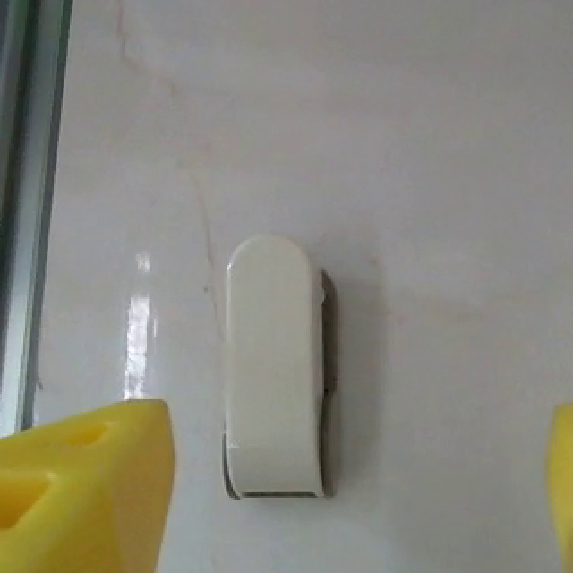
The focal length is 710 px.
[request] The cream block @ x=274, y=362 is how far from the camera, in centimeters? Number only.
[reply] 17.8
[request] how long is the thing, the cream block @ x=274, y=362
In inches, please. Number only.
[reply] 2.6
